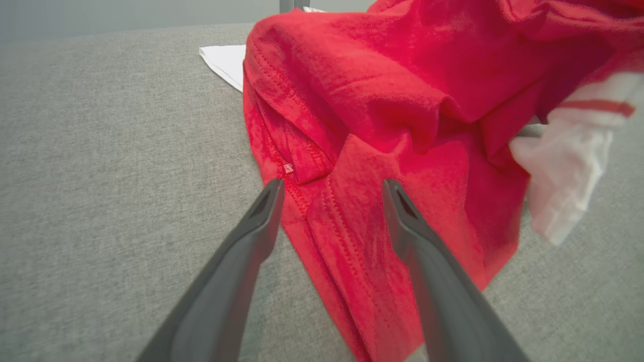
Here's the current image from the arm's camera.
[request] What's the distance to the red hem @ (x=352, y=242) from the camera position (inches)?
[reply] 4.6
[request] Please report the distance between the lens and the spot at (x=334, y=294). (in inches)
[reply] 4.3
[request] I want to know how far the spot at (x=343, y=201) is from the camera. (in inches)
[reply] 4.7
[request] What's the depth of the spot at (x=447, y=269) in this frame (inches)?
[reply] 2.6
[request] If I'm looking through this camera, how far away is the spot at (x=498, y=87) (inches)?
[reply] 4.8
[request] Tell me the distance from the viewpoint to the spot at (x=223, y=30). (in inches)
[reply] 10.2
